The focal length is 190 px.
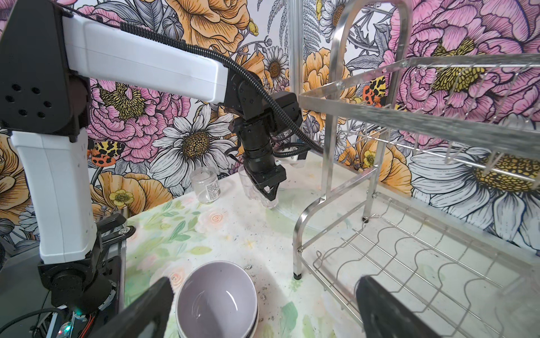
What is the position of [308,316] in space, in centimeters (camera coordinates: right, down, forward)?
(7.7, 22.3, 33.0)

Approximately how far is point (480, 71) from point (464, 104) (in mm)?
58

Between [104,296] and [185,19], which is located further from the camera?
[185,19]

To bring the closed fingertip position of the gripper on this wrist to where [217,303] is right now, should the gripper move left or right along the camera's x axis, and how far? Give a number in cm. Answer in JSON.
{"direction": "left", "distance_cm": 7.6}

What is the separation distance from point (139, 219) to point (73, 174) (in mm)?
381

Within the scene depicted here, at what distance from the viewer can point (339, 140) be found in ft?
2.361

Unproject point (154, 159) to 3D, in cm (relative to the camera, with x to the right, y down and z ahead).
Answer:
(-36.6, -6.0, 63.0)

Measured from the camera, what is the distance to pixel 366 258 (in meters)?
0.400

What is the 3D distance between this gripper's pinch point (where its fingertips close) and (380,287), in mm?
53

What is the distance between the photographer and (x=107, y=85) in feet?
1.646

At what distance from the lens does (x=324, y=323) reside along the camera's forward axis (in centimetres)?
31.9

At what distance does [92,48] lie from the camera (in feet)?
0.700

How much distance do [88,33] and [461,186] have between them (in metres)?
0.724

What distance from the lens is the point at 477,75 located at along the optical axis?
0.373 meters

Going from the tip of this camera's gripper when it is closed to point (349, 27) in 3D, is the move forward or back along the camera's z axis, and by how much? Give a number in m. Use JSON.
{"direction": "forward", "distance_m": 0.121}

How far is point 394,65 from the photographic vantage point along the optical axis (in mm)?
293

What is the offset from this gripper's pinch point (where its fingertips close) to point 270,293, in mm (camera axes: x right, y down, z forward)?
(12, 157, 275)

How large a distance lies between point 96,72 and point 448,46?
2.040ft

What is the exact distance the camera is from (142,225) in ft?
1.844

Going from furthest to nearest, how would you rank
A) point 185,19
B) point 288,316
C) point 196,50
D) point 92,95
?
1. point 185,19
2. point 92,95
3. point 288,316
4. point 196,50

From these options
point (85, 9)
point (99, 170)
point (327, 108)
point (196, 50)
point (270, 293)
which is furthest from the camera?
point (99, 170)

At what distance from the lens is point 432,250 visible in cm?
39.9

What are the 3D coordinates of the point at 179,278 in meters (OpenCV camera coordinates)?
(-0.188, 0.203, 0.414)

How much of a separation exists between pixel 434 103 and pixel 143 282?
765mm

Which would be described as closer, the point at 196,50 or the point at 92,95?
the point at 196,50

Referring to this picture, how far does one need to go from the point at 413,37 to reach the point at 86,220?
0.728m

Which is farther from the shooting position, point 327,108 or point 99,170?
point 99,170
